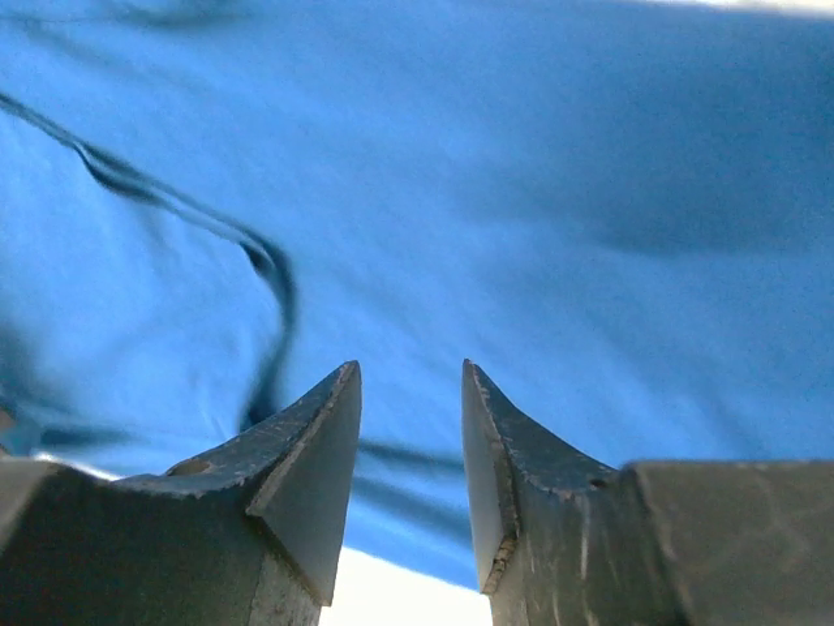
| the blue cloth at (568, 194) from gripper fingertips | 8 cm |
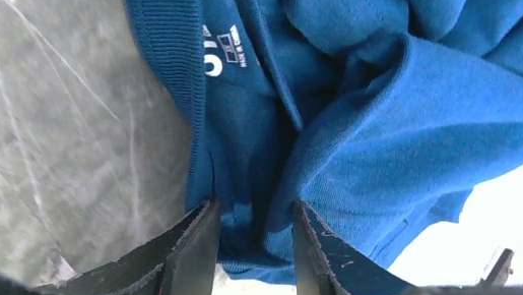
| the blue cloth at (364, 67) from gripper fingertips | 6 cm |
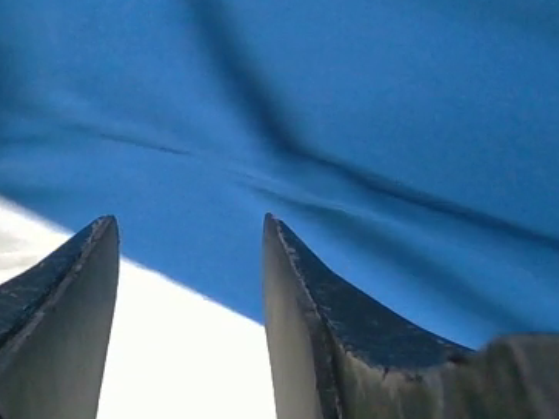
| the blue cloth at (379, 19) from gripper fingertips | 12 cm |
